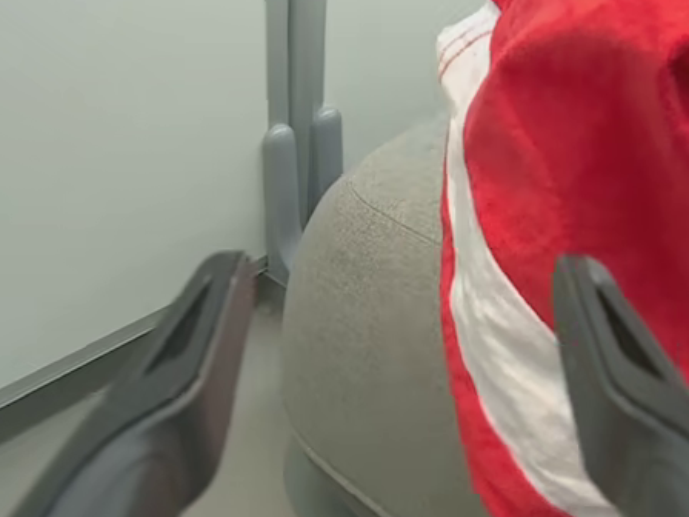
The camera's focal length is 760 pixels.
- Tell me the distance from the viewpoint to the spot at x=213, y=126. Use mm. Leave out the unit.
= 739
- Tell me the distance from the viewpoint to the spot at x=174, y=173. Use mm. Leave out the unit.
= 728
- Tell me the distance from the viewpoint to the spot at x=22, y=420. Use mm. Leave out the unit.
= 759
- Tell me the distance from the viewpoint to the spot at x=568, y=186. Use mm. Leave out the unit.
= 172
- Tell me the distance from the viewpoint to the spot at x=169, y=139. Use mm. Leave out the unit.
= 709
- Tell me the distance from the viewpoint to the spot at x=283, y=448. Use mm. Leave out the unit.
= 743
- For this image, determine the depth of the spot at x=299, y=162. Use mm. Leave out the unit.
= 849
